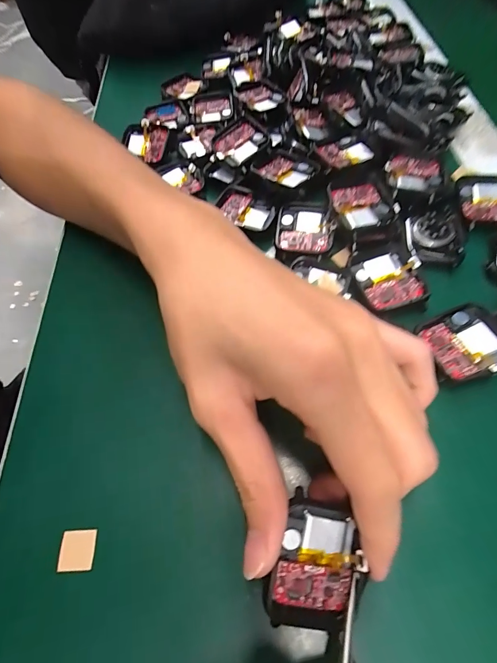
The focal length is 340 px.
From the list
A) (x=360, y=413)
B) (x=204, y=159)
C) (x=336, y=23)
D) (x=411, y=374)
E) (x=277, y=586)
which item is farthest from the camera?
(x=336, y=23)

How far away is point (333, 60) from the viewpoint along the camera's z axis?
0.275 metres

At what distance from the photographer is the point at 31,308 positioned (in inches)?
46.79

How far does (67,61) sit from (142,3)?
1.823 ft

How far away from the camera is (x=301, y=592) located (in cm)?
12.8

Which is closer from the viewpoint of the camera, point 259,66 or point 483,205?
point 483,205

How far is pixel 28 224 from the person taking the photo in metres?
1.408

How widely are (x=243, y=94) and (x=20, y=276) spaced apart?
1298 millimetres

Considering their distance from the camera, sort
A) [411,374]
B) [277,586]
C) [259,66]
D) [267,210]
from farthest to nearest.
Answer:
[259,66]
[267,210]
[411,374]
[277,586]

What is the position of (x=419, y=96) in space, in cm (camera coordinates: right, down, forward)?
(13.1, -18.0, 25.7)

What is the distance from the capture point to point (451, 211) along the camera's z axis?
0.215 meters

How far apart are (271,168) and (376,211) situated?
8.0cm

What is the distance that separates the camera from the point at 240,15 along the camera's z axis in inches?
13.00

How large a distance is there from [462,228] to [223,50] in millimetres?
299

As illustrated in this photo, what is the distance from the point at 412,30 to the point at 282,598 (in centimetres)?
45.2

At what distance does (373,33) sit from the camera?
327 millimetres

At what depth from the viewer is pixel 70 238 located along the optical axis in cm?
24.3

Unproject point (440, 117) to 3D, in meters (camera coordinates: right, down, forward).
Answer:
(0.140, -0.156, 0.245)

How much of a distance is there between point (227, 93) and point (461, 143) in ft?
0.660

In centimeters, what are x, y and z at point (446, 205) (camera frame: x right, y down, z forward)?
(12.7, -8.1, 21.7)

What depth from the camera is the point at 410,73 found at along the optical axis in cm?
29.5

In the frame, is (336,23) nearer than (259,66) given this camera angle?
No

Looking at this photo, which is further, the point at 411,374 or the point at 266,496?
the point at 411,374
